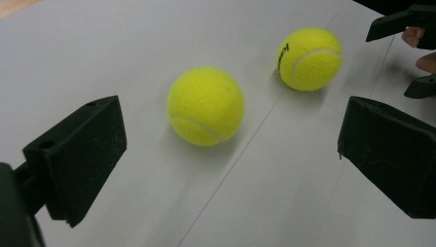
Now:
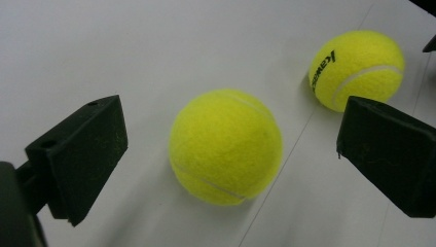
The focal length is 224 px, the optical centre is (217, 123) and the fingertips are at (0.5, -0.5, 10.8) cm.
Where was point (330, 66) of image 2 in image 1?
[286, 54]
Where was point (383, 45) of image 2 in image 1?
[320, 35]
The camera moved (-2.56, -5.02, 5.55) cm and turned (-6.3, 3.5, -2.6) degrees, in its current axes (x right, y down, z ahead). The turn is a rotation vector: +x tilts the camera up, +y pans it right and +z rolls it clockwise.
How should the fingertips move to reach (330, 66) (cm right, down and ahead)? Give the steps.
In image 1: (286, 54)
Lens distortion: small
Corrected for the turn = (286, 54) rotated by (6.3, -3.5, 2.6) degrees = (277, 31)
Parallax in x = 277 - 330 = -53 px
Pixels from centre = 277 - 217 = 60 px
Depth = (focal length * move right - pixels from centre * move ahead) / parallax = (224 * (-2.56) - 60 * 5.55) / (-53) = (-573.44 - 333) / (-53) = -906.44 / (-53) = 17.1 cm
Right of the camera = (x - centre x) * depth / focal length = (330 - 217) * 17.1 / 224 = 8.6 cm
Down from the camera = (y - centre y) * depth / focal length = (66 - 123) * 17.1 / 224 = -4.4 cm
Offset = (right, down, depth) - fingertips = (8.6, -4.4, 17.1) - (0.5, -0.5, 10.8) = (8.1, -3.9, 6.3) cm
Between the fingers? no
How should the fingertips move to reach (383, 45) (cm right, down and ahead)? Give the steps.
In image 1: (320, 35)
Lens distortion: small
Corrected for the turn = (320, 35) rotated by (6.3, -3.5, 2.6) degrees = (313, 13)
Parallax in x = 313 - 383 = -70 px
Pixels from centre = 313 - 217 = 96 px
Depth = (focal length * move right - pixels from centre * move ahead) / parallax = (224 * (-2.56) - 96 * 5.55) / (-70) = (-573.44 - 532.8) / (-70) = -1106.24 / (-70) = 15.8 cm
Right of the camera = (x - centre x) * depth / focal length = (383 - 217) * 15.8 / 224 = 11.7 cm
Down from the camera = (y - centre y) * depth / focal length = (45 - 123) * 15.8 / 224 = -5.5 cm
Offset = (right, down, depth) - fingertips = (11.7, -5.5, 15.8) - (0.5, -0.5, 10.8) = (11.2, -5.0, 5.0) cm
Between the fingers? no
